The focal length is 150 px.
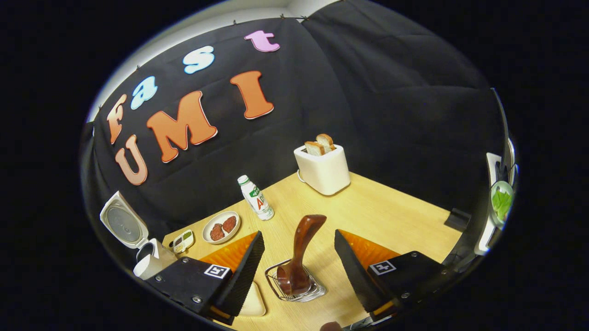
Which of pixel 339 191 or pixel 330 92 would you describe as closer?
pixel 339 191

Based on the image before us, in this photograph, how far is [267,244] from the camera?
0.38 m

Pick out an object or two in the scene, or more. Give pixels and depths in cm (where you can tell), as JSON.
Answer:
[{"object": "cream dish", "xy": [254, 302]}, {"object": "wire chopstick holder", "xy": [314, 292]}, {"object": "wooden table", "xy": [395, 216], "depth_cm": 30.3}, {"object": "dark wooden spoon", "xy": [304, 238]}, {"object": "white toaster", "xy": [323, 170], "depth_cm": 44.4}, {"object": "small divided dish", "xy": [183, 240], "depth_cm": 47.1}]

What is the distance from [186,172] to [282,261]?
0.68 metres

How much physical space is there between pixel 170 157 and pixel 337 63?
1.13m

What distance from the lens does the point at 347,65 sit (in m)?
0.62

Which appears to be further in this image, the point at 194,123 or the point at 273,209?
the point at 194,123

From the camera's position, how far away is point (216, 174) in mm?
693

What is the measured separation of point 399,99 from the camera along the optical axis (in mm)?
510

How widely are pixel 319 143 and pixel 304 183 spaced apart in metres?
0.24

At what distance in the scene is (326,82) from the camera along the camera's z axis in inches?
29.22

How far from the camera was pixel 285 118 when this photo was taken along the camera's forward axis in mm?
751

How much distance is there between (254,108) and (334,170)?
0.53m

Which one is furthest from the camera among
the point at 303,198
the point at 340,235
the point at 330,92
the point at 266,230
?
the point at 330,92

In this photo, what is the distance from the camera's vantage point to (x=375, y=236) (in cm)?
27.9

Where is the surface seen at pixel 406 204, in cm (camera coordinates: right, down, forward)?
(31.0, 11.7, 31.6)

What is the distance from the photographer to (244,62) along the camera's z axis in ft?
1.82

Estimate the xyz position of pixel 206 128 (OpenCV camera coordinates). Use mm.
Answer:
(-442, -219, 604)
